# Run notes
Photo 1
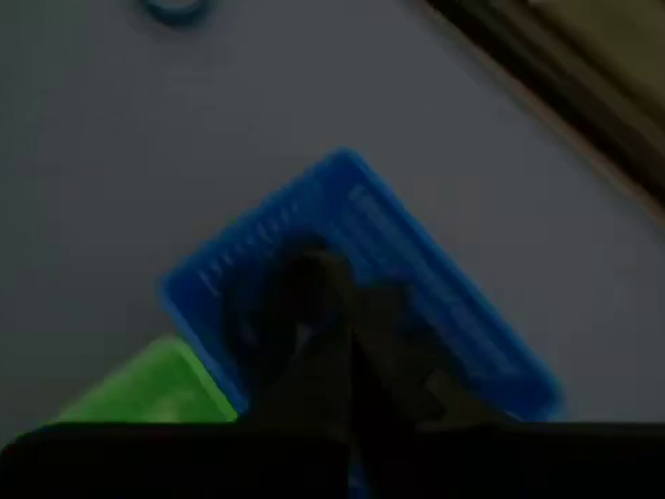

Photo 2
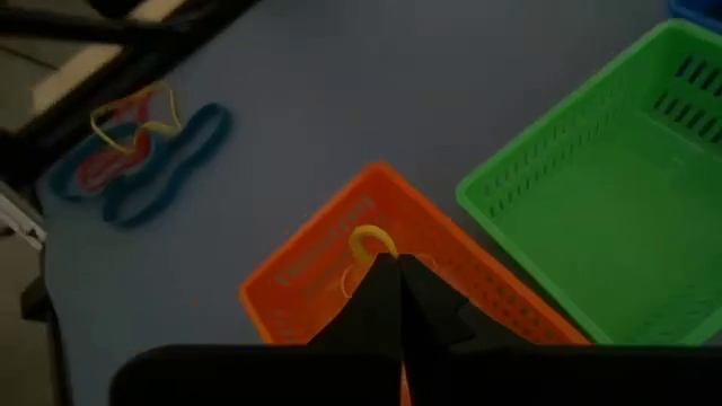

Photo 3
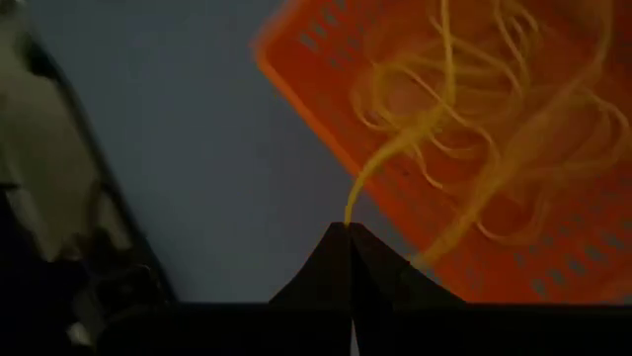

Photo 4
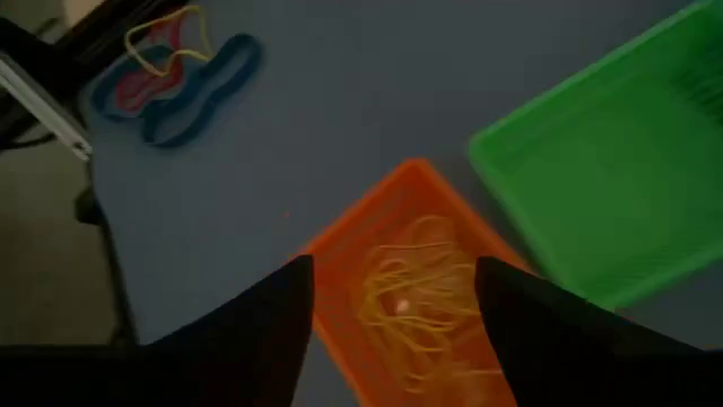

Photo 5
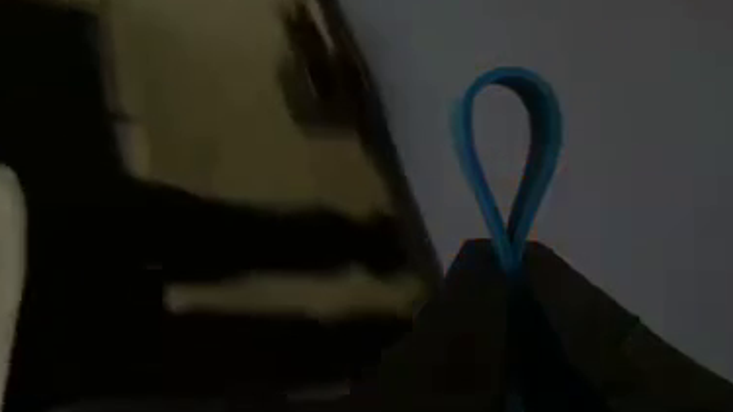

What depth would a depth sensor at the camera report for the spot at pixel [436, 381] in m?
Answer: around 0.062 metres
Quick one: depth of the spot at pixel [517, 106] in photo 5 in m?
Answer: around 0.327 metres
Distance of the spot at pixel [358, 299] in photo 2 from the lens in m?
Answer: around 0.075 metres
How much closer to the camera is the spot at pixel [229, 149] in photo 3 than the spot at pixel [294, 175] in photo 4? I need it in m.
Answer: 0.100 metres
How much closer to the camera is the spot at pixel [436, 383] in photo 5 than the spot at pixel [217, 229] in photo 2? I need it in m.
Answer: 0.246 metres
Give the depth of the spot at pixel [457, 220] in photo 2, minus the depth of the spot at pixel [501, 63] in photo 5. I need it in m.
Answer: -0.086 metres
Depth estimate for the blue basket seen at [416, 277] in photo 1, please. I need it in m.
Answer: around 0.235 metres
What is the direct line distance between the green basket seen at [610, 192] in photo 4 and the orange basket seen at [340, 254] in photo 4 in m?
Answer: around 0.184 metres
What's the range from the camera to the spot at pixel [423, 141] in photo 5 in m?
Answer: around 0.372 metres
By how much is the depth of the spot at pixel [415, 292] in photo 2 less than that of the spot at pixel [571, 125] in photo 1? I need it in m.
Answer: 0.230 metres
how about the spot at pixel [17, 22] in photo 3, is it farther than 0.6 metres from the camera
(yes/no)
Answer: no
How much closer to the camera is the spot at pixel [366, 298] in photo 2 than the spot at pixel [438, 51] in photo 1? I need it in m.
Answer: 0.238 metres
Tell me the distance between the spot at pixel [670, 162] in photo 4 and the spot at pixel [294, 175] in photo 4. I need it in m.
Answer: around 0.270 metres
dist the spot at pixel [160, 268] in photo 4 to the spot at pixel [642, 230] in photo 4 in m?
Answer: around 0.378 metres
